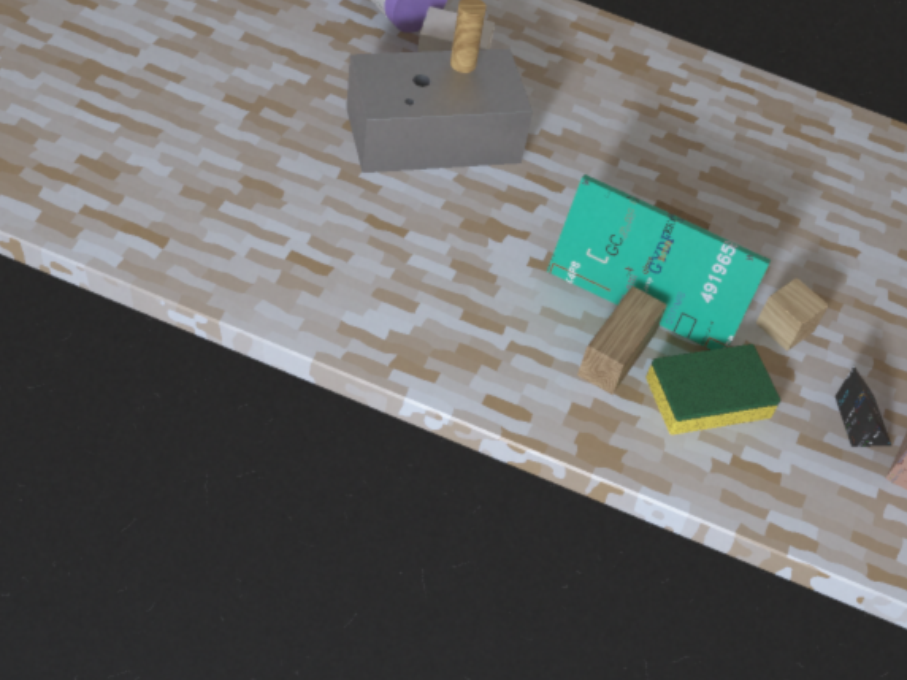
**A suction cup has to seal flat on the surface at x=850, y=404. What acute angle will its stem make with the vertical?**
90°

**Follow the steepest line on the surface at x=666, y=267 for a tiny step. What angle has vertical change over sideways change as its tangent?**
70°

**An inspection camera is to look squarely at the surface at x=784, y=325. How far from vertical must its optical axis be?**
90°

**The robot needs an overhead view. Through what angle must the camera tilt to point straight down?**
38°

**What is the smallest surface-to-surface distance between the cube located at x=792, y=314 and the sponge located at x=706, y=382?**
40 mm

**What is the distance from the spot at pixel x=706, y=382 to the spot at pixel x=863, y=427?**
129 mm

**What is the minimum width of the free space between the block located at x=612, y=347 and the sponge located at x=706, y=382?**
14 mm

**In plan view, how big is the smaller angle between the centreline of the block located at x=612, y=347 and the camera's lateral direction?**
58°

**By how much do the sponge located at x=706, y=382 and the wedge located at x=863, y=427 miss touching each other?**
61 mm

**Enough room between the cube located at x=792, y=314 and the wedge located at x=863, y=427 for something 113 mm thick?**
Nope

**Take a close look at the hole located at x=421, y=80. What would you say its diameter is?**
16 mm

